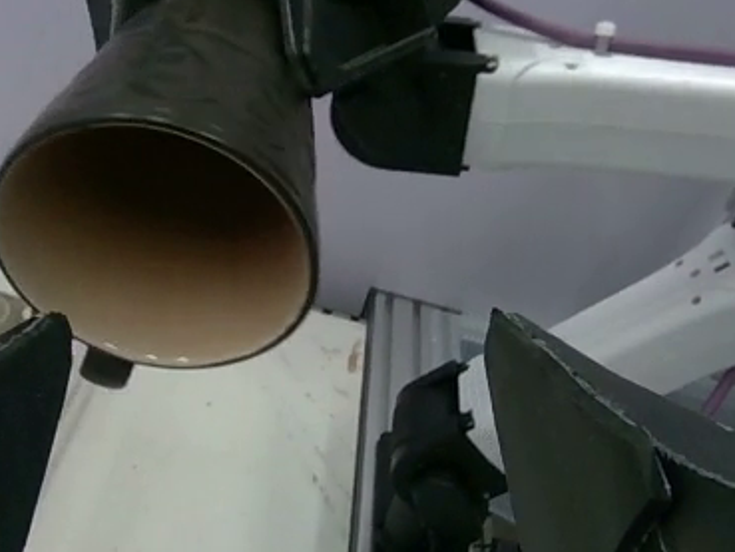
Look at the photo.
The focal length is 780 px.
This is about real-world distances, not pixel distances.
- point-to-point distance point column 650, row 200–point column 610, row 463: 0.695 m.
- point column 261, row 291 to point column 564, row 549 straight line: 0.078 m.
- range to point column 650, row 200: 0.751 m.
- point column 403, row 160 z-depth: 0.356 m.
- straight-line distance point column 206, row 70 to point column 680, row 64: 0.281 m.
